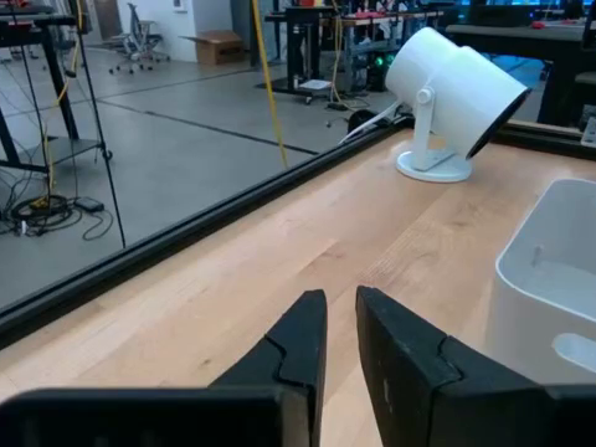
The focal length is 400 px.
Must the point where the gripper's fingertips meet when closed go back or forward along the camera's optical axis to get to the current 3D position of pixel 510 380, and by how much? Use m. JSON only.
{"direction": "back", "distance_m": 0.052}

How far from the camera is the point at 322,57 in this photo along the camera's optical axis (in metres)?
4.016

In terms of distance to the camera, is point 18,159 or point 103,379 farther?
point 18,159

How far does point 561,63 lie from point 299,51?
3.083 m

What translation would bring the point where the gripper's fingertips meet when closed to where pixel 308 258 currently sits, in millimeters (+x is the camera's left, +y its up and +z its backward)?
(1, -14, -274)

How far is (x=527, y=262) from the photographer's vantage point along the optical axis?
344 millimetres

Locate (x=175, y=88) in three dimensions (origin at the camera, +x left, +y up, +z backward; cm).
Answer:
(140.4, 154.3, -461.5)

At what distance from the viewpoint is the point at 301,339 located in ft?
0.239

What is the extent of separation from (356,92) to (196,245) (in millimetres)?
3559

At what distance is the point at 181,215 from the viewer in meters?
2.039

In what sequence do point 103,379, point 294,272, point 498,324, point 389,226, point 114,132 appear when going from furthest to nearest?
point 114,132
point 389,226
point 294,272
point 103,379
point 498,324

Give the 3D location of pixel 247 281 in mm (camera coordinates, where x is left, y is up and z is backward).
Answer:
(44, -51, -354)

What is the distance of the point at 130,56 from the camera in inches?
209.26

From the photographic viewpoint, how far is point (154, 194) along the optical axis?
2.261 m

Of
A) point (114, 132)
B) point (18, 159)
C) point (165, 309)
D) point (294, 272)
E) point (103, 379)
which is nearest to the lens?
point (103, 379)

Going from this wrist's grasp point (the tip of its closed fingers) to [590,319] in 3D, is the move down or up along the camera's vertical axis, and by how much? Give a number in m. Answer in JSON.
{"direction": "down", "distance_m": 0.026}

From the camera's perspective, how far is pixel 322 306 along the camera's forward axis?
0.091 m

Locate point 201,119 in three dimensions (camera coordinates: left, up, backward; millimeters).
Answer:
(843, 905, -3522)

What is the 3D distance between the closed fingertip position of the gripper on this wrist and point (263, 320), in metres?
0.212

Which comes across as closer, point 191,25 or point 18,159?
point 18,159

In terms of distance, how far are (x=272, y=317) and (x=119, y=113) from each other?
3973 mm

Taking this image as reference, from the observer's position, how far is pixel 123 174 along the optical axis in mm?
2500

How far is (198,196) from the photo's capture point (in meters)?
2.219

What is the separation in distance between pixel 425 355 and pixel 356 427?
0.193 m

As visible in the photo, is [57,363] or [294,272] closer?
[57,363]

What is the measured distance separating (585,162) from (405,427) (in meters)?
0.673

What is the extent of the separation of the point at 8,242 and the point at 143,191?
68.9cm
